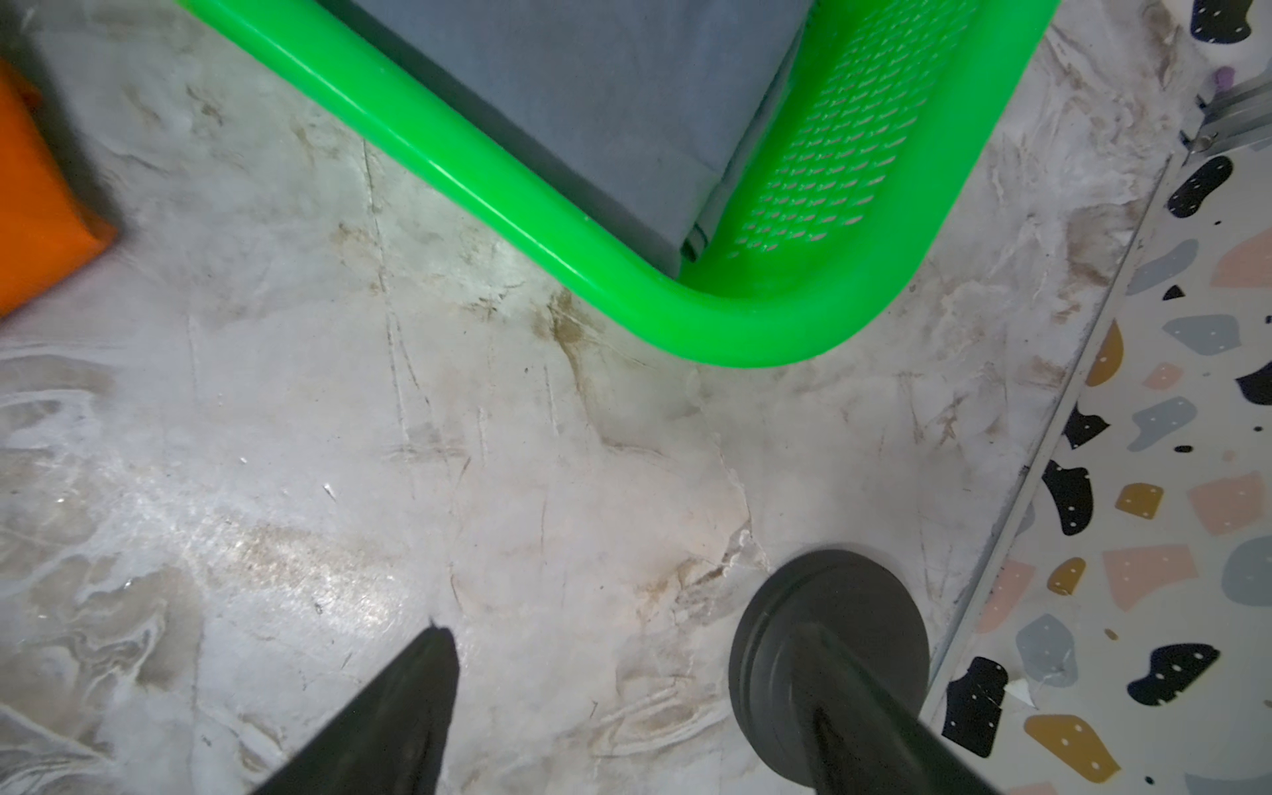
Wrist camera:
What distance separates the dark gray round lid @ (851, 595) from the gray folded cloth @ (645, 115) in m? 0.226
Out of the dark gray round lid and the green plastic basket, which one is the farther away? dark gray round lid
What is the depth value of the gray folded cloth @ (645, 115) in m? 0.144
